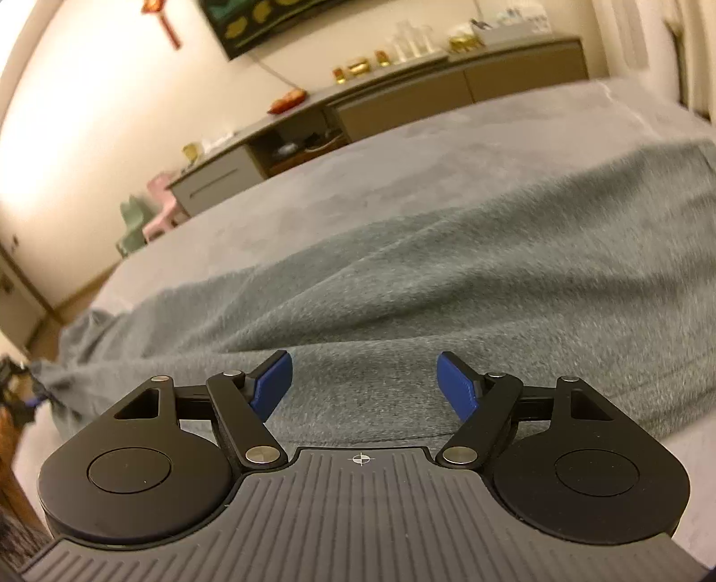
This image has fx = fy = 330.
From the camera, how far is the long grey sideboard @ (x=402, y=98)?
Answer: Around 3.9 ft
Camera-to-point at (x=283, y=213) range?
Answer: Around 1.3 ft
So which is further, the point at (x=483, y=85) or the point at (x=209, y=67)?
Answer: The point at (x=209, y=67)
